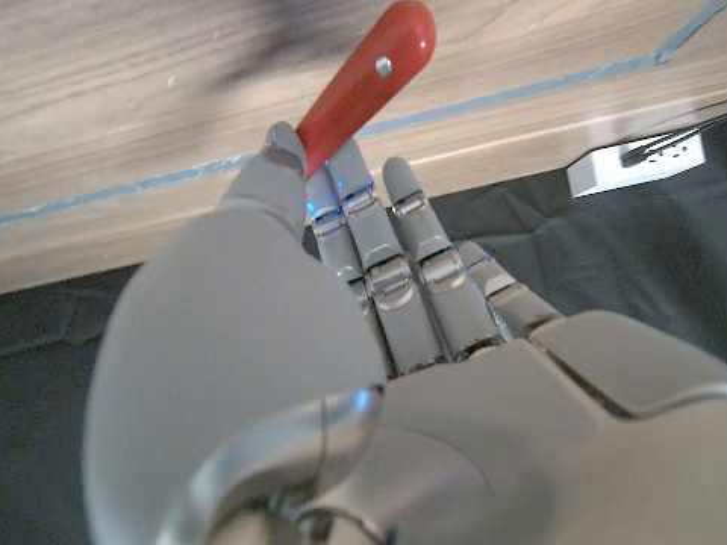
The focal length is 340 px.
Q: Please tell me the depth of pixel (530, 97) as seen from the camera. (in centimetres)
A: 27.1 centimetres
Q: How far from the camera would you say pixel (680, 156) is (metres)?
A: 0.434 metres
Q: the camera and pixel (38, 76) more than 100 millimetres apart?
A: yes
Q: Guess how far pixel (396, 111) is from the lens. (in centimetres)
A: 25.1 centimetres
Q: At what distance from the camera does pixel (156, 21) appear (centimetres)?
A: 14.6 centimetres
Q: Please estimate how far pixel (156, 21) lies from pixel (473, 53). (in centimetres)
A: 16.3 centimetres
